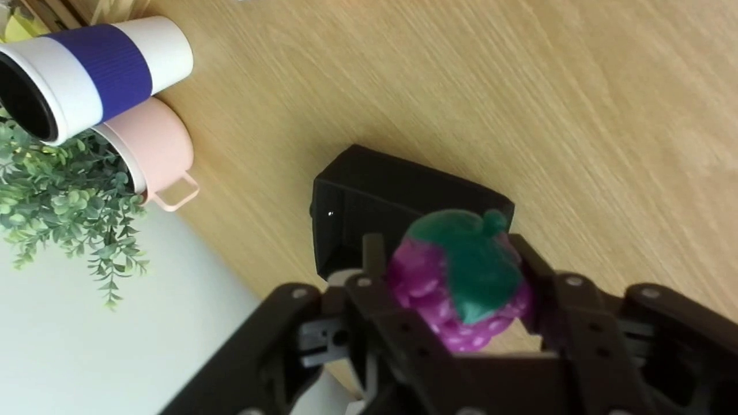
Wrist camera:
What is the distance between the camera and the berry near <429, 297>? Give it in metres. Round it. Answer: 0.14
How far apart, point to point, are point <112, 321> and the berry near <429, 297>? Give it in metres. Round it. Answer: 0.65
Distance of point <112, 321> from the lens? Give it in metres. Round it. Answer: 0.62
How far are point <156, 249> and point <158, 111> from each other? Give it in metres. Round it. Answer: 0.26
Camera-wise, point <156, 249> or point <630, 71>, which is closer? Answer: point <630, 71>
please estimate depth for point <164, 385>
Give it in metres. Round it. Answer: 0.64
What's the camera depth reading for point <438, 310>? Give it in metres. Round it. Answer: 0.13
